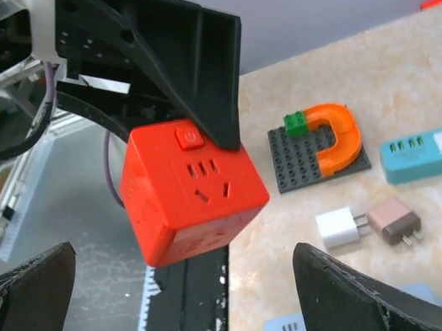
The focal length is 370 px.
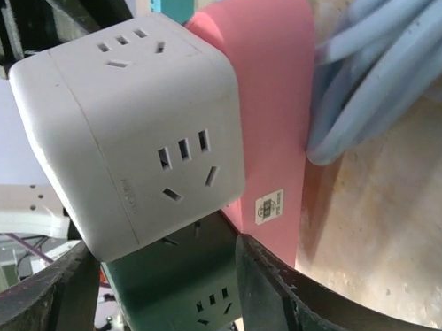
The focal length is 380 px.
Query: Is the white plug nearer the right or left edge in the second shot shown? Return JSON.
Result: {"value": "left"}
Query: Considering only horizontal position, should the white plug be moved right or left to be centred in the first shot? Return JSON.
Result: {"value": "left"}
